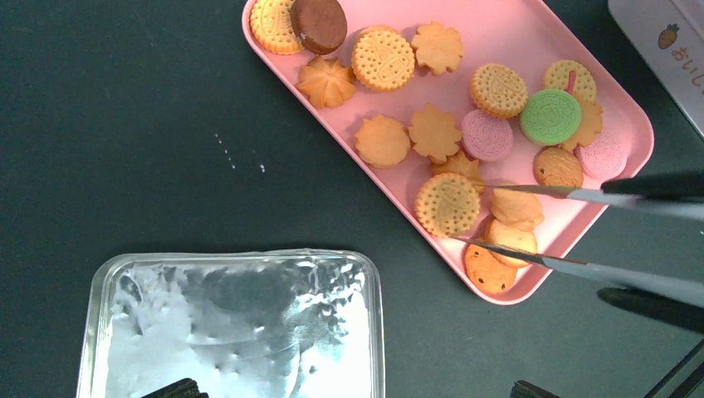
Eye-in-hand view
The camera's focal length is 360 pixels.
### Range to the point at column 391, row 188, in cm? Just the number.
27

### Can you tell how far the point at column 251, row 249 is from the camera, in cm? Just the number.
25

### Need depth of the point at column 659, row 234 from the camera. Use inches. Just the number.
12

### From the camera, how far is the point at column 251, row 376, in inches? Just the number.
9

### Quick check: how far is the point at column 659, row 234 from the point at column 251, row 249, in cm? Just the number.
34

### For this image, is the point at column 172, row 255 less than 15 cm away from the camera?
No

